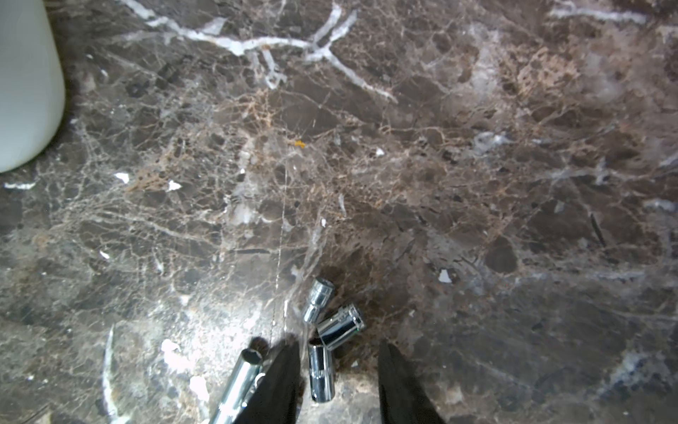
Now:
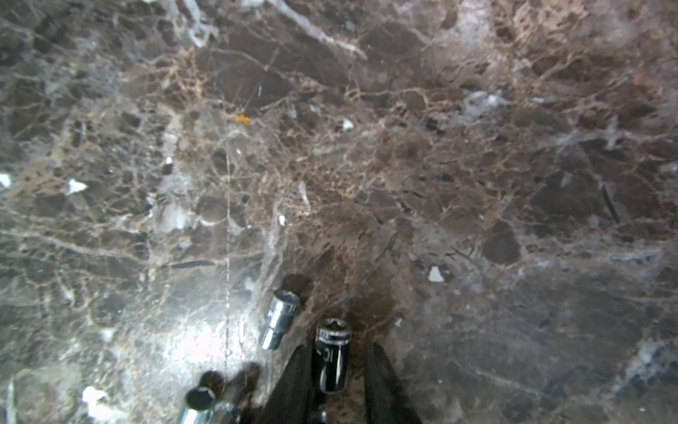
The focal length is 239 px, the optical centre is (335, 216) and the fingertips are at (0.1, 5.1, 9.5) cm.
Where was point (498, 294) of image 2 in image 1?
[497, 298]
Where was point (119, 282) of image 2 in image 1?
[197, 260]
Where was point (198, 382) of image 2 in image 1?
[248, 344]
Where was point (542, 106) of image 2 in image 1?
[540, 146]
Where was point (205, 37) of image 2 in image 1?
[277, 82]
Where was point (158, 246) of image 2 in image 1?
[228, 235]
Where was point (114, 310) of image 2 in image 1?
[191, 281]
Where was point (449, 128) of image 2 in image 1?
[461, 159]
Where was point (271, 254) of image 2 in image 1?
[313, 248]
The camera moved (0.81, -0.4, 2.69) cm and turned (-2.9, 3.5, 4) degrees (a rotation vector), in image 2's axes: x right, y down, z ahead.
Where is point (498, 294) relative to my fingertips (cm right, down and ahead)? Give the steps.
Same point in image 1: (497, 298)
Lens distortion: small, but non-square pixels can throw off triangulation
Depth ≈ 10.1 cm
Right of the camera ≈ 6.9 cm
Down from the camera ≈ 3.1 cm
From the fingertips = (right, down, depth) − fingertips = (6.9, 3.1, 10.1) − (0.1, 5.1, 9.5) = (6.8, -2.0, 0.6) cm
Between the fingers? no
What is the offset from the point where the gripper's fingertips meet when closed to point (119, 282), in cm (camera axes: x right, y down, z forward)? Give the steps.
Same point in image 1: (197, 260)
Lens distortion: small
Corrected for the turn = (197, 260) rotated by (2.9, -3.5, -4) degrees = (181, 259)
Shift in x = 181 − 119 = 62 px
Pixels from centre = 181 − 335 = -154 px
Depth = (focal length × move right − pixels from centre × move ahead) ÷ shift = (239 × 0.81 − (-154) × 2.69) ÷ 62 = (193.59 − (-414.26)) ÷ 62 = 607.85 ÷ 62 = 9.8 cm
Right of the camera ≈ -8.9 cm
Down from the camera ≈ 2.5 cm
From the fingertips = (right, down, depth) − fingertips = (-8.9, 2.5, 9.8) − (0.1, 5.1, 9.5) = (-9.0, -2.6, 0.3) cm
Between the fingers? no
